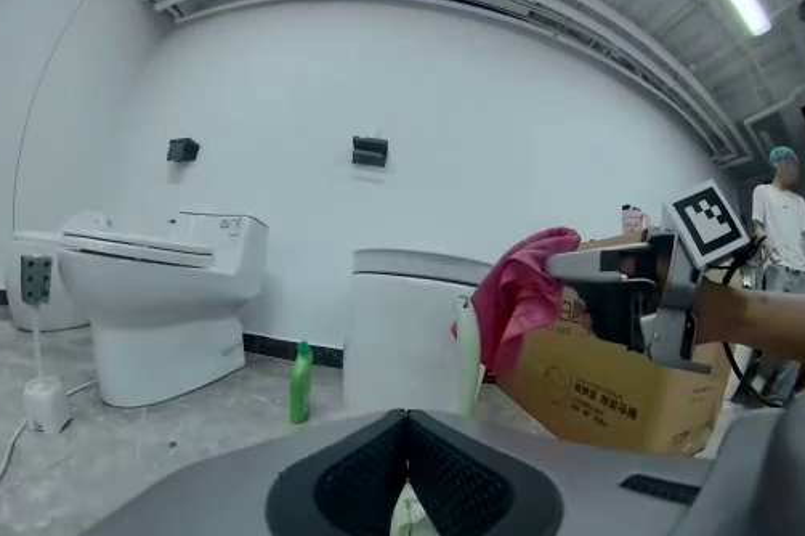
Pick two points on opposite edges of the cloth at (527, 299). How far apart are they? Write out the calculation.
True span ≈ 9.3 cm
Opposite edges: (490, 269), (555, 322)
Apparent span = sqrt((555 - 490)^2 + (322 - 269)^2) = 84 px
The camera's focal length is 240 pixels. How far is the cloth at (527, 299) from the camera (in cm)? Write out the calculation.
Distance from the camera = focal length * true span / apparent span = 240 * 9.3 / 84 = 26.6 cm
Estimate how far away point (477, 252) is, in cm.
116.5
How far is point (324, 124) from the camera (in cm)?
108.1
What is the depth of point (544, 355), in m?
0.842
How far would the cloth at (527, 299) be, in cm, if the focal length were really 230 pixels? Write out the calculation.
Distance from the camera = focal length * true span / apparent span = 230 * 9.3 / 84 = 25.5 cm
